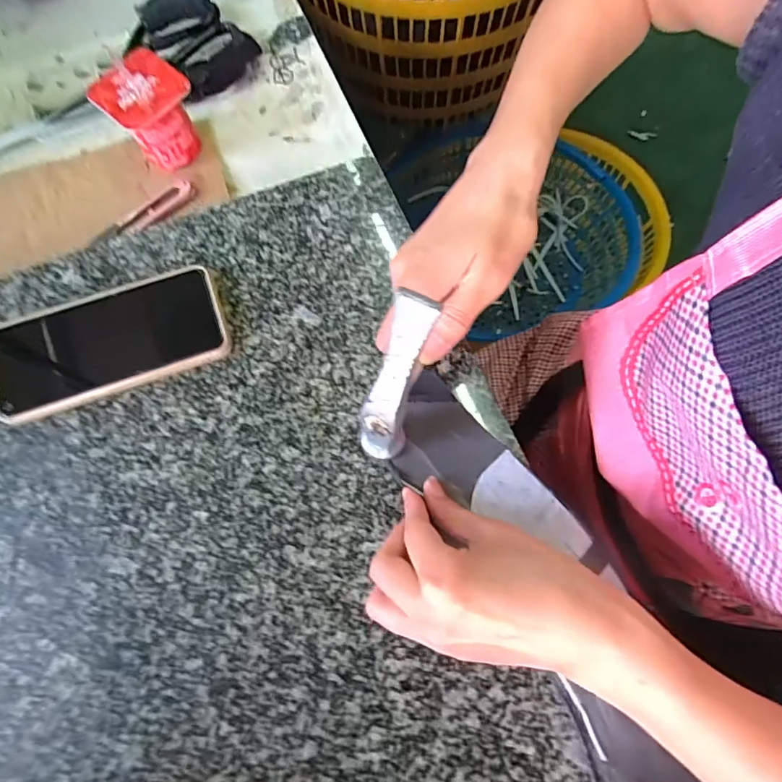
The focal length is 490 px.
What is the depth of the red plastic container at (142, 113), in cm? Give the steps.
Endpoints: (109, 69), (196, 159)
Actual size: about 10.5 cm
Size in the image = sqrt((196 - 109)^2 + (159 - 69)^2) = 125 px
Depth = focal length * actual size / size in the image = 490 * 10.5 / 125 = 41.2 cm
